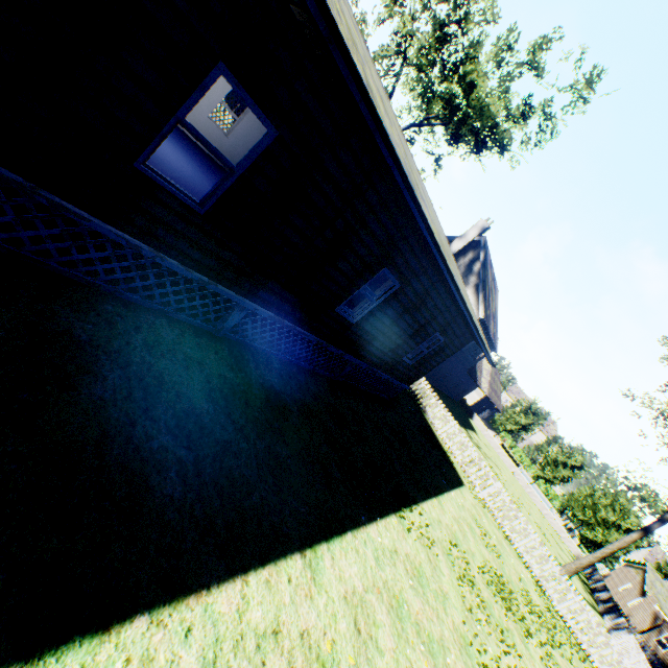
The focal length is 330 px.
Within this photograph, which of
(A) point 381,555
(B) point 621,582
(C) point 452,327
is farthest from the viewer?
(B) point 621,582

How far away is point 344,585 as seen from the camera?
5.24m

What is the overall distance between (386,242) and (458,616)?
8.43 meters

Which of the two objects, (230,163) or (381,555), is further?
(381,555)

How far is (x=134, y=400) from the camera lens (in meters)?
4.36

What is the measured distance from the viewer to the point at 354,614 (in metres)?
5.00

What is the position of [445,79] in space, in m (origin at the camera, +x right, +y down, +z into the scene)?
(7.42, -16.95, 22.28)

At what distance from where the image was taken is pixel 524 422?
41906 mm

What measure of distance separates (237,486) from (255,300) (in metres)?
3.48

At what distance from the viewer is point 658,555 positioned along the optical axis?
74688 mm

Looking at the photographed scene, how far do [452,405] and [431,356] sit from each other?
2533cm

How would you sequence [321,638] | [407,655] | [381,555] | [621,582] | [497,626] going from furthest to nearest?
[621,582] → [497,626] → [381,555] → [407,655] → [321,638]

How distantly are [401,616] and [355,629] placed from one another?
1505 mm

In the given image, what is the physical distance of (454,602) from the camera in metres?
7.71

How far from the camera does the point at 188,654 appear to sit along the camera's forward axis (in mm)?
3049

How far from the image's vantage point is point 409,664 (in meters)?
5.24

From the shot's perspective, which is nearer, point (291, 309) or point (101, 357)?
point (101, 357)

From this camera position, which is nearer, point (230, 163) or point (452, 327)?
point (230, 163)

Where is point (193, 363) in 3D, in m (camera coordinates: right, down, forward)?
(-2.44, 0.52, 5.81)

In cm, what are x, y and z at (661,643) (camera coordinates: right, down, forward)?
(4130, 3906, 4216)

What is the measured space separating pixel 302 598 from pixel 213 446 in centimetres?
235

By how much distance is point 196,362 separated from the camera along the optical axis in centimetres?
590

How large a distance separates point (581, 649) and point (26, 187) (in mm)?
22370
